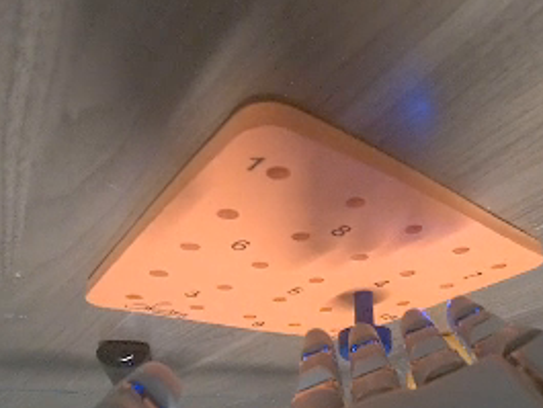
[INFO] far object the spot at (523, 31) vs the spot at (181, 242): The spot at (181, 242)
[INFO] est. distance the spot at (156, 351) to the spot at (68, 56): 0.358 m
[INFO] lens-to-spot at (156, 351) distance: 0.468 m
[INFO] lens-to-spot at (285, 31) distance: 0.143 m
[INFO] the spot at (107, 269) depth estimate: 0.269 m
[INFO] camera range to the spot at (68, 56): 0.158 m
